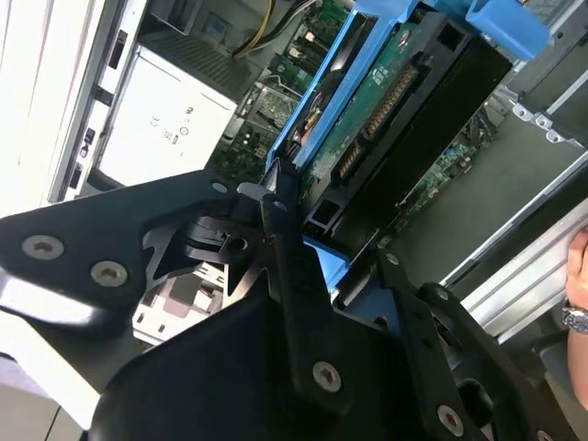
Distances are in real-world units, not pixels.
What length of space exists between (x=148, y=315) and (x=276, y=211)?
0.59 meters

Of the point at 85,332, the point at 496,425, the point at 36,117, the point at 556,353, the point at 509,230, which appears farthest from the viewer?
the point at 556,353

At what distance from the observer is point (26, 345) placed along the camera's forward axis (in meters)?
0.06

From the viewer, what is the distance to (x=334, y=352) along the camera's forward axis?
0.07 m

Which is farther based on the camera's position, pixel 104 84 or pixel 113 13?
pixel 104 84

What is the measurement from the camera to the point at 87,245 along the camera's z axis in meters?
0.07

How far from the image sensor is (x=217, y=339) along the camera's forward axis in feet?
0.23

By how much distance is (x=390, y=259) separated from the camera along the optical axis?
4.86 inches

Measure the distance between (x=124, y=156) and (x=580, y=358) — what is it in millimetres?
746

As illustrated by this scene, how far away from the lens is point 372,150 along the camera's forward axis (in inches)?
4.40

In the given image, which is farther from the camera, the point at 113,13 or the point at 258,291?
the point at 113,13

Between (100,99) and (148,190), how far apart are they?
21.4 centimetres

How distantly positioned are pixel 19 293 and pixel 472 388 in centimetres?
10.4

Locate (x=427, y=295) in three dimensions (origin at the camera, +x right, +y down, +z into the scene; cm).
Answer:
(4.3, 2.5, 11.7)

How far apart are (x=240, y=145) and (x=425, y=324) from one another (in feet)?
1.22

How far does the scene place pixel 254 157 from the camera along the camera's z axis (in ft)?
1.44

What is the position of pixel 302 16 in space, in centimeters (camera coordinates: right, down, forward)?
(1.0, -20.1, 35.8)

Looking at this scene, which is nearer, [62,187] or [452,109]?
[452,109]

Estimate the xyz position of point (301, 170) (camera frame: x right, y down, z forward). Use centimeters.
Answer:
(0.4, -1.9, 14.6)

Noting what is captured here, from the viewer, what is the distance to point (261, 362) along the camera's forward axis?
0.07 metres

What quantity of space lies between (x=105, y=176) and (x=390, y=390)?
0.30 metres

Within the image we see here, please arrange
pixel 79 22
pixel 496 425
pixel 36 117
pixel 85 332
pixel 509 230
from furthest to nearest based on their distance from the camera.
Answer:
pixel 509 230 > pixel 36 117 > pixel 79 22 > pixel 496 425 > pixel 85 332

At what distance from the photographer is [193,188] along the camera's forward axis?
0.10m
